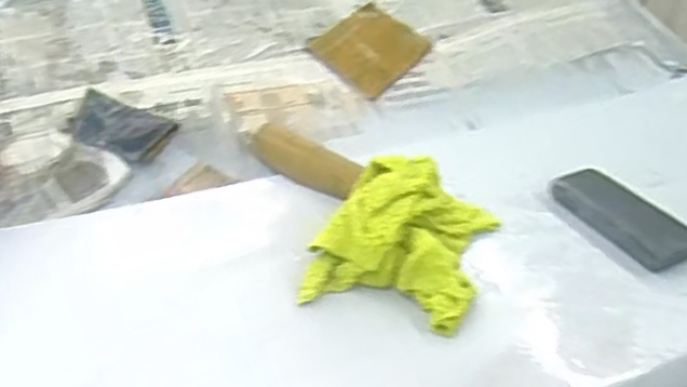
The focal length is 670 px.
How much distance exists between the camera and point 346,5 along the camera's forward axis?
34.84 inches

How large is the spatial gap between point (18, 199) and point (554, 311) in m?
0.525

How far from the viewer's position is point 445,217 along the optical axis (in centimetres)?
63.9

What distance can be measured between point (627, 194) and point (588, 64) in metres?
0.323

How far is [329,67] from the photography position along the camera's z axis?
826 millimetres

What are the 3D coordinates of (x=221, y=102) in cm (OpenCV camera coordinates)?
(-13.8, -10.3, 75.4)

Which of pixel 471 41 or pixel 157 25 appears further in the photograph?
pixel 471 41

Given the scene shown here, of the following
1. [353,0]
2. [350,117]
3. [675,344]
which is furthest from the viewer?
[353,0]

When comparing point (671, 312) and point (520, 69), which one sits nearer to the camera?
point (671, 312)

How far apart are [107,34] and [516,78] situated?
517mm

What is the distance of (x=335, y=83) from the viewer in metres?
0.810

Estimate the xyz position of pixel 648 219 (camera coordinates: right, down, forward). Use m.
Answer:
(0.296, 0.026, 0.653)

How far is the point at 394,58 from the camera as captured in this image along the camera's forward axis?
85.9 centimetres

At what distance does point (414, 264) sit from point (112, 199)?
0.320m

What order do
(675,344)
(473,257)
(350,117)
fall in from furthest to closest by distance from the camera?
(350,117)
(473,257)
(675,344)

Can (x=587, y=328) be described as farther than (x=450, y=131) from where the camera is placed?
No

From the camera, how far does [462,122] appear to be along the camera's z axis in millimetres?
826

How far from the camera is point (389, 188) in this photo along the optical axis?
1.950 ft

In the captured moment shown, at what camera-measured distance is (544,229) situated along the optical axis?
676mm

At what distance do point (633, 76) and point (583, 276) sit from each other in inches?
18.62

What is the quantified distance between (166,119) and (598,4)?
28.37 inches

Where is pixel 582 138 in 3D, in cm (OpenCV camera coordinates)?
(29.4, -6.7, 82.8)

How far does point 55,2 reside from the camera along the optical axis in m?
0.798
